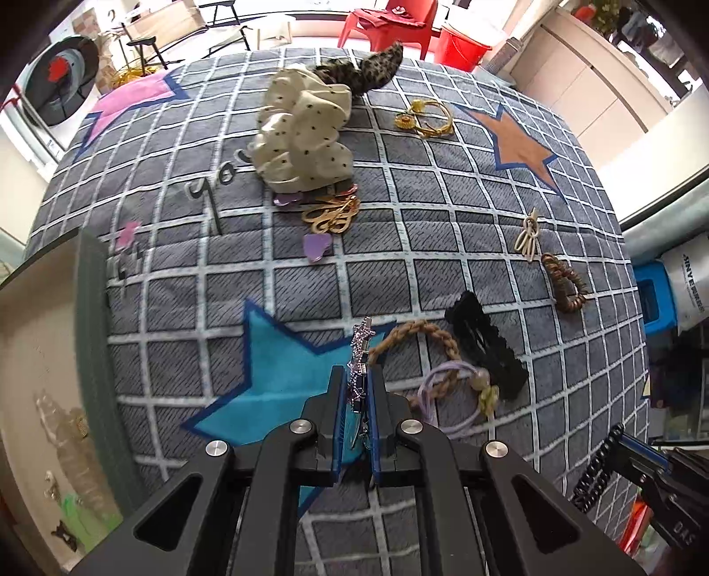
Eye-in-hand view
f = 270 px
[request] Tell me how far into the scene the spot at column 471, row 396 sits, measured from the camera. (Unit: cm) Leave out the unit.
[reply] 15.8
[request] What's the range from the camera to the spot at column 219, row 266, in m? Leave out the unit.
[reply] 0.151
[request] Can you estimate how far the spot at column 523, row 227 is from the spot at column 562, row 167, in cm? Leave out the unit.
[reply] 17.7
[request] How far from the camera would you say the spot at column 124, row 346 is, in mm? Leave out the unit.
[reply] 127
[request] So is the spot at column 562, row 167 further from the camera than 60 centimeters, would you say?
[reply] No
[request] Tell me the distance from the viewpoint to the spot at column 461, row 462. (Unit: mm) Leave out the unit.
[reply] 65
